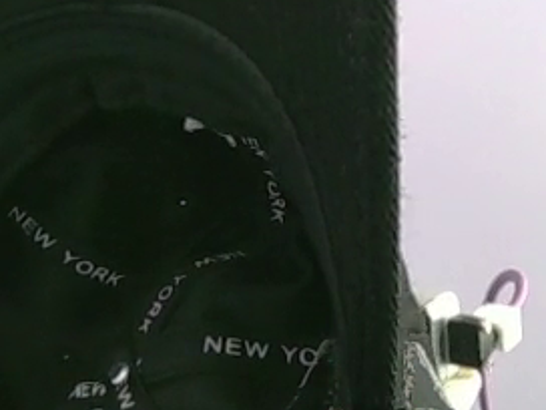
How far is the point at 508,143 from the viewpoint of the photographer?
2.504ft

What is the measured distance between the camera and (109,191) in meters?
0.179

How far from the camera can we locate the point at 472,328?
33.7 centimetres

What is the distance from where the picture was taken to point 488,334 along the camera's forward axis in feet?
1.120

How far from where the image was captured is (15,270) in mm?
181

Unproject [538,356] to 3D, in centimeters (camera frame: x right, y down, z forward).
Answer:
(27.2, 15.4, 76.3)

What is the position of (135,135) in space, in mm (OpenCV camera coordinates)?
(-30, -15, 178)

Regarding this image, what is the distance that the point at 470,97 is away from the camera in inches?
30.34

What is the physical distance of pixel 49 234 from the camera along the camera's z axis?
0.180 m

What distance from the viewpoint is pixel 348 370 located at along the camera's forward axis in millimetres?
111

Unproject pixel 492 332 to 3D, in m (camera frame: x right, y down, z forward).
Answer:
(0.101, 0.058, 0.347)

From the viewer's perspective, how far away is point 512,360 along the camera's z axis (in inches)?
30.28
